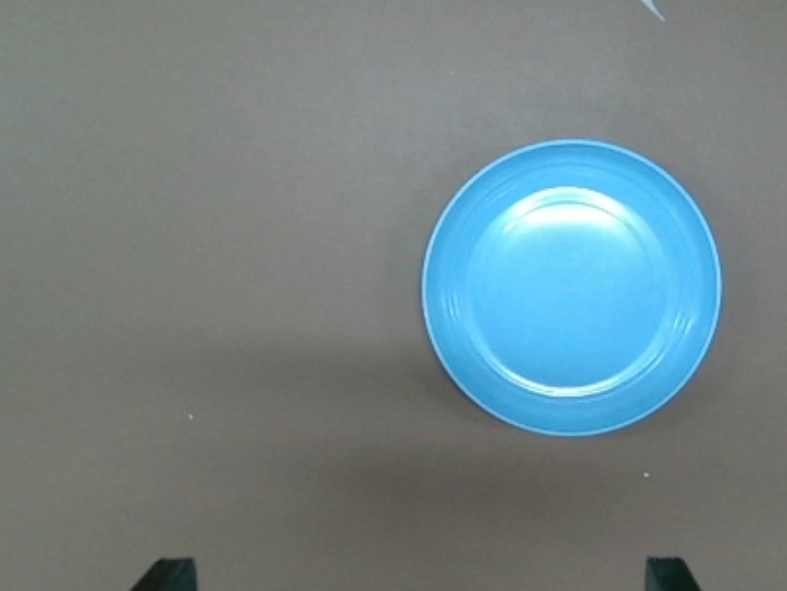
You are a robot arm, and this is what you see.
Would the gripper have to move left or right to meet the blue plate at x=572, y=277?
right
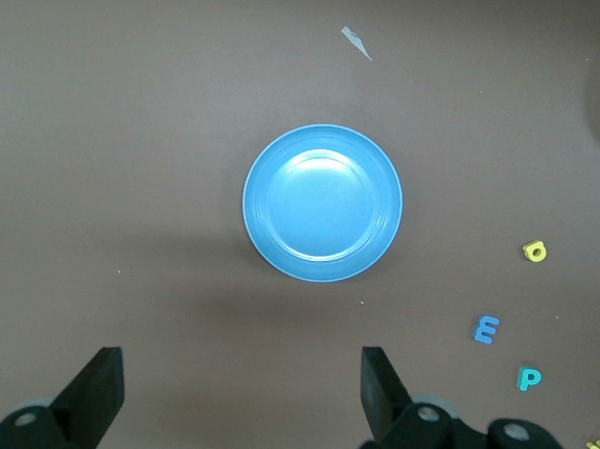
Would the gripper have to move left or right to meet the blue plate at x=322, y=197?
right
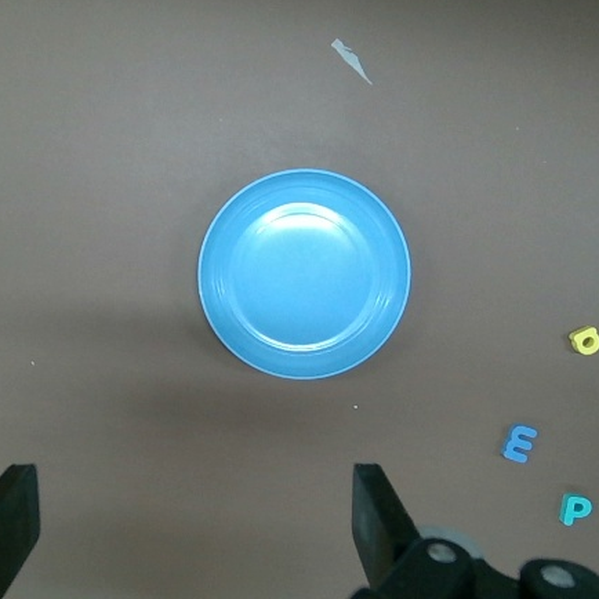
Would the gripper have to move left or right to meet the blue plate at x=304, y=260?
right
